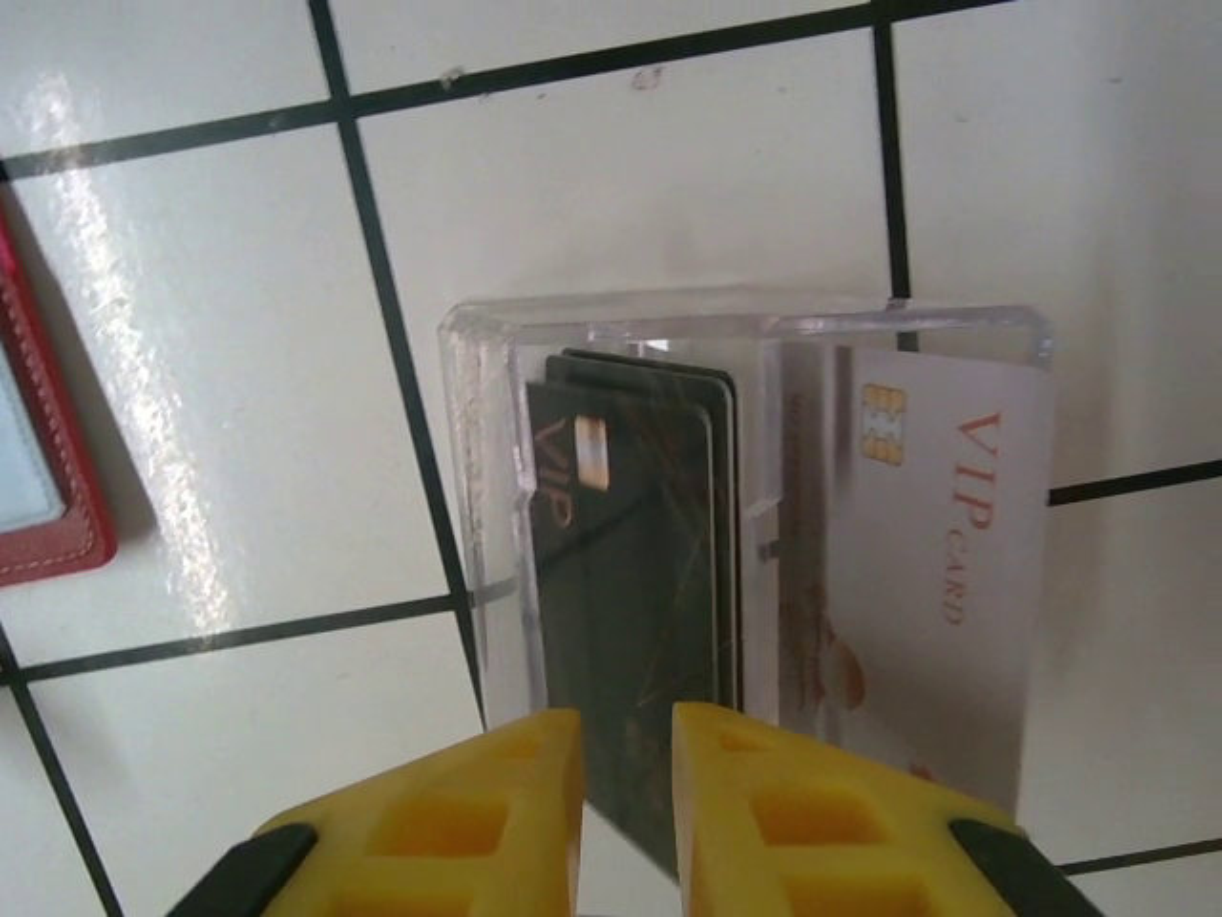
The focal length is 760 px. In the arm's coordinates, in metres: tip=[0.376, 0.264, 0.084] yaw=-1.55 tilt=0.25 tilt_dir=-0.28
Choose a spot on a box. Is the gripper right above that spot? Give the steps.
Box: at (476, 478)
Spot straight below the gripper: (613, 651)
Error right in the image ≈ -0.025 m
Error up in the image ≈ 0.019 m
Image right, in the arm's axes = (cos(yaw), sin(yaw)) = (cos(-1.55), sin(-1.55)) = (0.021, -1.000)
Image up, in the arm's axes = (-sin(yaw), cos(yaw)) = (1.000, 0.021)
Move = error right × image right + error up × image up = -0.025 × (0.021, -1.000) + 0.019 × (1.000, 0.021) = (0.018, 0.025) m
New position = tip + move = (0.376, 0.264) + (0.018, 0.025) = (0.394, 0.289) m
Distance to move = √(0.018² + 0.025²) = 0.031 m
Lined up (within 0.02 m)? 0.031 ≥ 0.02, so no
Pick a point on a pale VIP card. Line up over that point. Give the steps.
Pale VIP card: at (948, 556)
Spot straight below the gripper: (613, 651)
Error right in the image ≈ 0.046 m
Error up in the image ≈ 0.018 m
Image right, in the arm's axes = (cos(yaw), sin(yaw)) = (cos(-1.55), sin(-1.55)) = (0.021, -1.000)
Image up, in the arm's axes = (-sin(yaw), cos(yaw)) = (1.000, 0.021)
Move = error right × image right + error up × image up = 0.046 × (0.021, -1.000) + 0.018 × (1.000, 0.021) = (0.019, -0.046) m
New position = tip + move = (0.376, 0.264) + (0.019, -0.046) = (0.395, 0.218) m
Distance to move = √(0.019² + (-0.046)²) = 0.050 m
Lined up before moving (within 0.02 m)? 0.050 ≥ 0.02, so no
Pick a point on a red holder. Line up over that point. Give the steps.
Red holder: at (50, 478)
Spot straight below the gripper: (613, 651)
Error right in the image ≈ -0.109 m
Error up in the image ≈ 0.022 m
Image right, in the arm's axes = (cos(yaw), sin(yaw)) = (cos(-1.55), sin(-1.55)) = (0.021, -1.000)
Image up, in the arm's axes = (-sin(yaw), cos(yaw)) = (1.000, 0.021)
Move = error right × image right + error up × image up = -0.109 × (0.021, -1.000) + 0.022 × (1.000, 0.021) = (0.020, 0.109) m
New position = tip + move = (0.376, 0.264) + (0.020, 0.109) = (0.396, 0.373) m
Distance to move = √(0.020² + 0.109²) = 0.111 m
Lined up before moving (within 0.02 m)? 0.111 ≥ 0.02, so no
